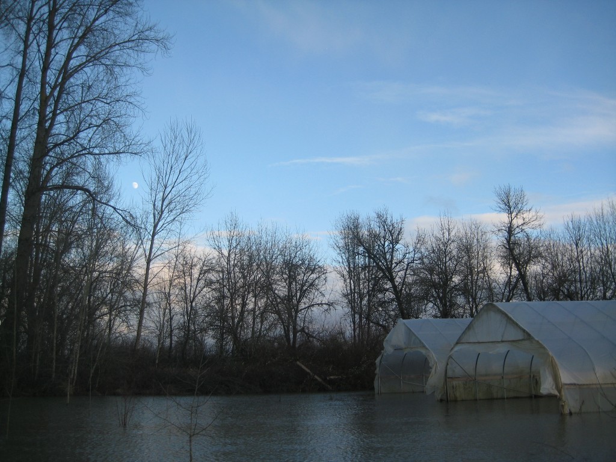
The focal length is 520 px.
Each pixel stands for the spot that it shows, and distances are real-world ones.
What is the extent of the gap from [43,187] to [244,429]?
353 inches

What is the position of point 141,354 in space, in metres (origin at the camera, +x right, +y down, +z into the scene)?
(-8.94, 6.62, 27.72)

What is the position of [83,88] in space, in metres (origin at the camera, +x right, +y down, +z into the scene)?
(-6.49, -4.12, 14.95)

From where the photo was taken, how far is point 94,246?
68.5ft

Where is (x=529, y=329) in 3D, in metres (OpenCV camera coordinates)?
(6.28, 2.81, 14.70)

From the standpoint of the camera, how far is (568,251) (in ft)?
137

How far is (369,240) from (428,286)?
6.15 m

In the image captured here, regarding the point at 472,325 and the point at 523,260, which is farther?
the point at 523,260

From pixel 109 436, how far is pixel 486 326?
11.6 metres

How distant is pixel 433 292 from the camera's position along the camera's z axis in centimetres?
3931

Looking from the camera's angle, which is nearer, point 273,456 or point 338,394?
point 273,456

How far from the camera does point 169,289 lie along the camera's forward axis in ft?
118

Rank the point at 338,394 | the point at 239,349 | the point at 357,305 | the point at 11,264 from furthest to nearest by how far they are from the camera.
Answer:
the point at 357,305 → the point at 239,349 → the point at 338,394 → the point at 11,264

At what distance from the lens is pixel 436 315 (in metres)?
39.6

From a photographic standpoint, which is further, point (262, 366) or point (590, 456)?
point (262, 366)

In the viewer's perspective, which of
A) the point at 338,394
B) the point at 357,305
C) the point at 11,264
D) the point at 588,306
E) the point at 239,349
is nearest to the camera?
the point at 588,306

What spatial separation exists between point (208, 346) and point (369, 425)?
2353cm

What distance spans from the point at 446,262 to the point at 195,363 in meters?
20.9

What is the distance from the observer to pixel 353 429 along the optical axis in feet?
38.5

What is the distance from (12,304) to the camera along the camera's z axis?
17906mm

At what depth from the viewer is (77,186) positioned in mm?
14844

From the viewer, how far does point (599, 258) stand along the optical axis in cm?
3981

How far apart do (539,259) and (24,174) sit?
36296 millimetres
